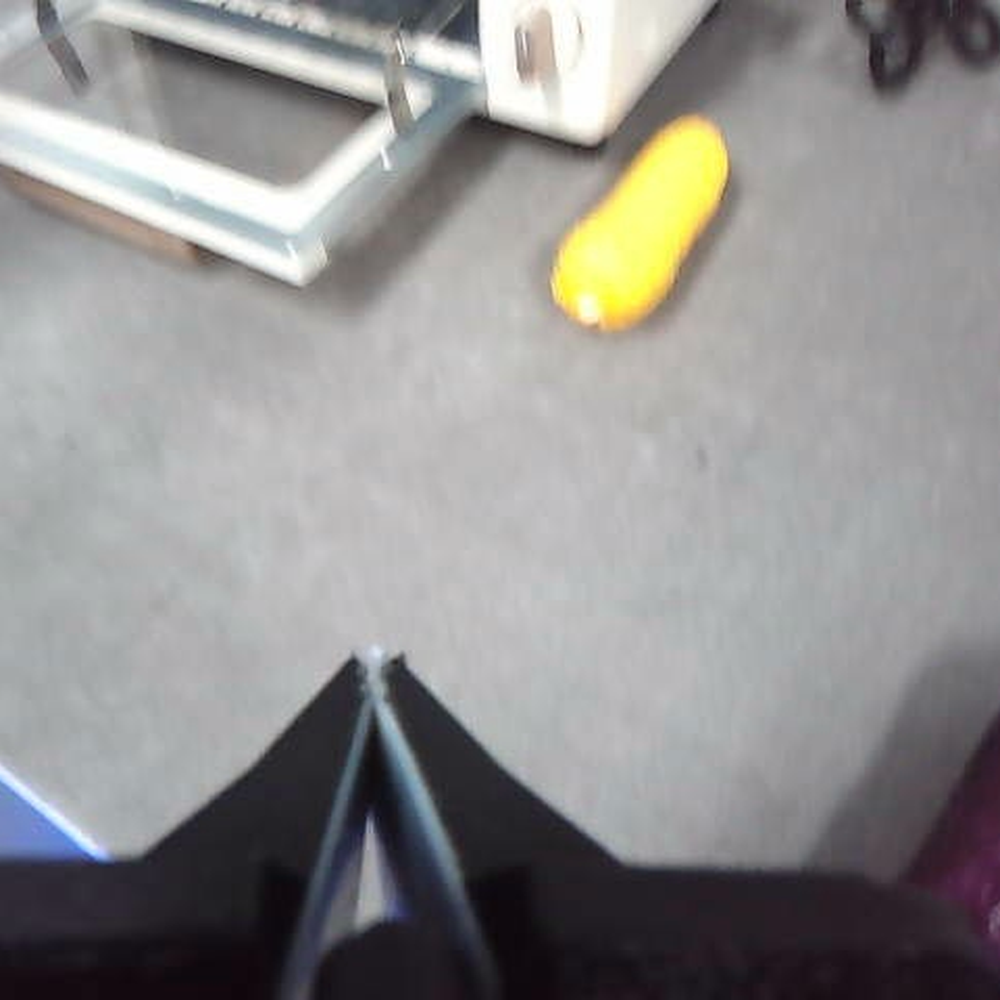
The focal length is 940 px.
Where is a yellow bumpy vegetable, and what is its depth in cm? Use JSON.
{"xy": [617, 265], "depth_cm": 39.6}
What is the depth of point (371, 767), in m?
0.114
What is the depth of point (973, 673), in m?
0.324
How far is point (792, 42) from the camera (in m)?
0.525
